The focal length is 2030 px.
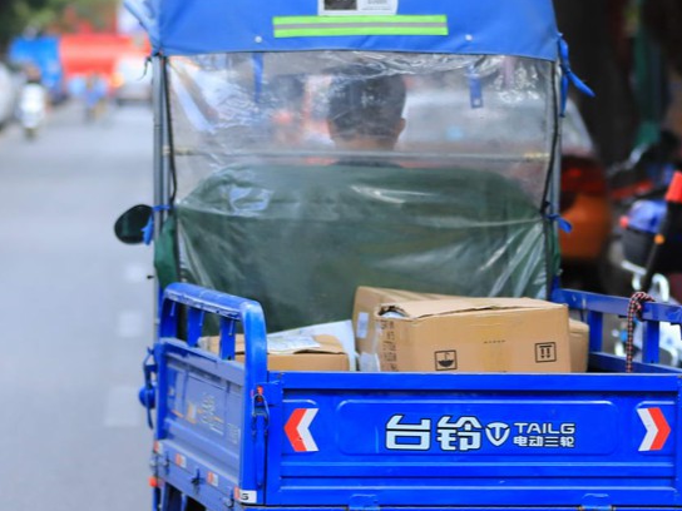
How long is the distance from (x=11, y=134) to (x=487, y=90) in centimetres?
4162

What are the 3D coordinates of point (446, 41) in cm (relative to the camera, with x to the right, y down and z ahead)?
(35, -71, 676)

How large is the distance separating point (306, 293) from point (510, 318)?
1307 mm

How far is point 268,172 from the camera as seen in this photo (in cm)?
675

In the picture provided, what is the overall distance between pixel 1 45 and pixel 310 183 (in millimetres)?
62965

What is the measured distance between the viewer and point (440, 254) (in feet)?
22.1

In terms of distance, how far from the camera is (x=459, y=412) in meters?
4.72

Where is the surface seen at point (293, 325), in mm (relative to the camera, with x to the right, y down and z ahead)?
(-154, 228, 6628)

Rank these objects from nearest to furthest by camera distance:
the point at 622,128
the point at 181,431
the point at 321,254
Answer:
the point at 181,431 < the point at 321,254 < the point at 622,128

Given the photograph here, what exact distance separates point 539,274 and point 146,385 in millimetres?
1455

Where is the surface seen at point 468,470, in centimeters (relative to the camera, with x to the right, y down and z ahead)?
(30, 50, 472)

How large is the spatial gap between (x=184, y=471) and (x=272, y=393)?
0.80 metres

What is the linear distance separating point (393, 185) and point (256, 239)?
0.51 m

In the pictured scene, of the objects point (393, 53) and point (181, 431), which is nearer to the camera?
point (181, 431)

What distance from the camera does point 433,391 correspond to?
15.5 ft

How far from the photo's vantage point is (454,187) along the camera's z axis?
22.5ft

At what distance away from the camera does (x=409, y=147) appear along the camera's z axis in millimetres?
6967

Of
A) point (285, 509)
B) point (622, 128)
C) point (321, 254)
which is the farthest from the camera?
point (622, 128)

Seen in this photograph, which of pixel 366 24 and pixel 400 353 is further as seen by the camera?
pixel 366 24

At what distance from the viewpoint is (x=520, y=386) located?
15.7ft

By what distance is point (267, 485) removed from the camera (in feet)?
15.1

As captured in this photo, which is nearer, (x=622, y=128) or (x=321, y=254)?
(x=321, y=254)

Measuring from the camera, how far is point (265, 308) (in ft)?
21.6
